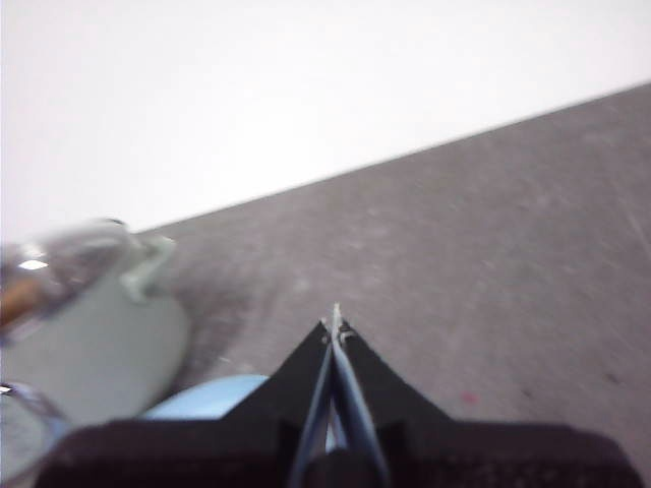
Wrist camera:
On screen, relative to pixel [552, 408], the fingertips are higher.
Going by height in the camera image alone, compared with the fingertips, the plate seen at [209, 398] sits lower.
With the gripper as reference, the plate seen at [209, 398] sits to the left.
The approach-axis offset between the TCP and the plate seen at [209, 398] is 188 millimetres.
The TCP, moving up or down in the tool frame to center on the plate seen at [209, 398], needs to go 181 millimetres down.
